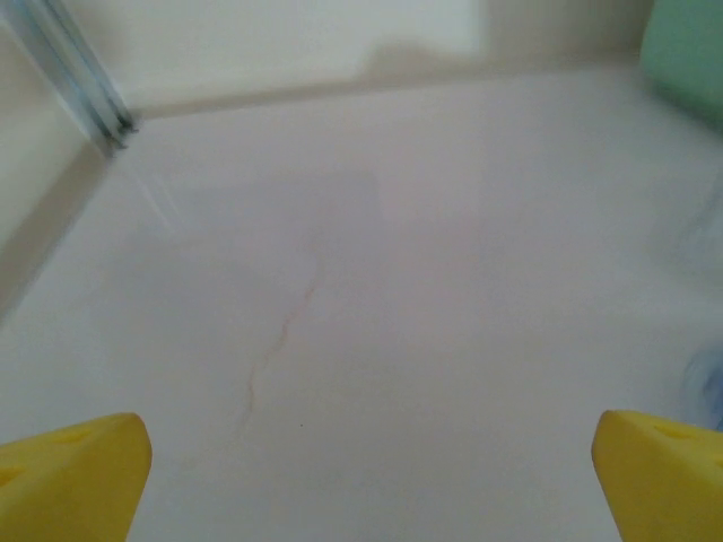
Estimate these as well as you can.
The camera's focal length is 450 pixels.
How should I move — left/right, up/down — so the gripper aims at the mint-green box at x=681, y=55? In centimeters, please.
20.1 to the right and 7.4 up
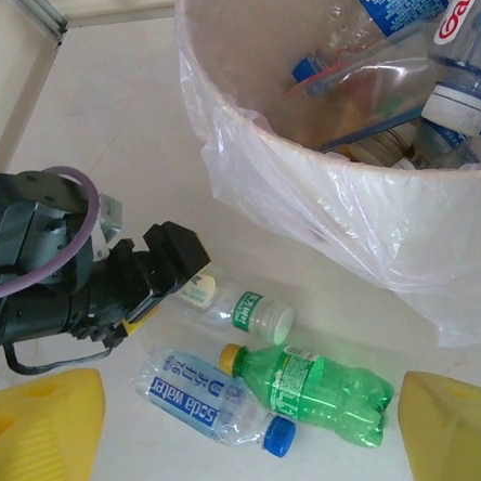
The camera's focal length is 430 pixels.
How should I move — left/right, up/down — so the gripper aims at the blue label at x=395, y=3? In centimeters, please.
9.5 to the right and 8.6 up
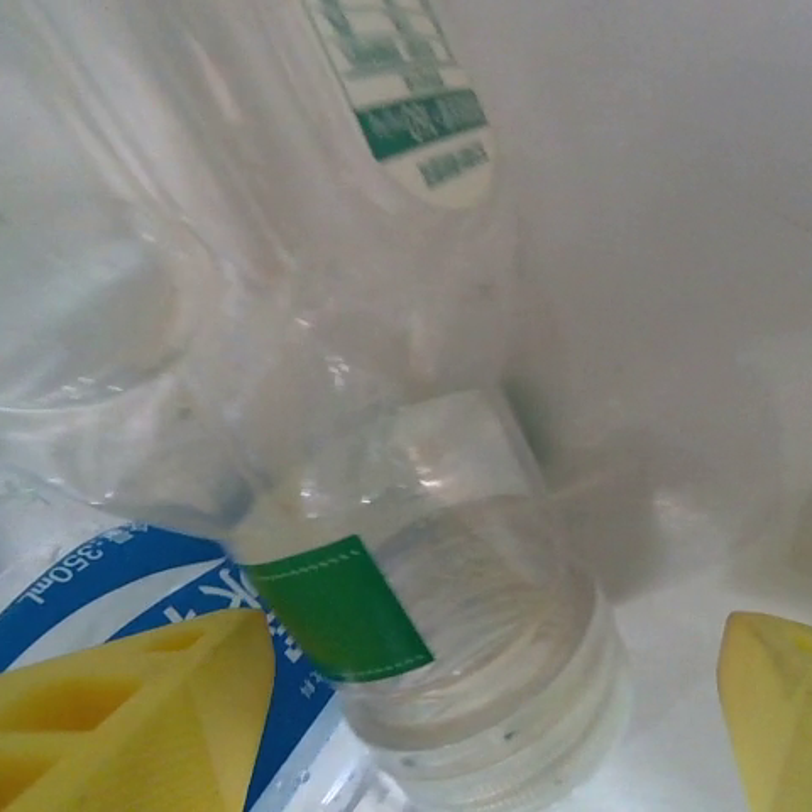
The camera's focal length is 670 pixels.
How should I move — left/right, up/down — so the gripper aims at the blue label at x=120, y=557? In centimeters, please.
5.4 to the left and 1.1 up
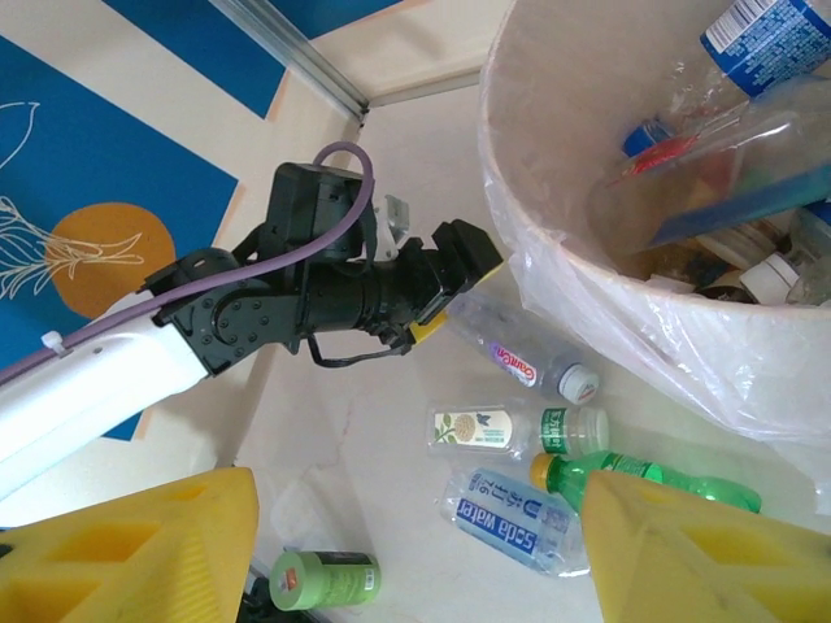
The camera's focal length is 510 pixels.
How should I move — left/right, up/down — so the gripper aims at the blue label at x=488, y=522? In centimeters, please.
5.9 to the right and 27.3 down
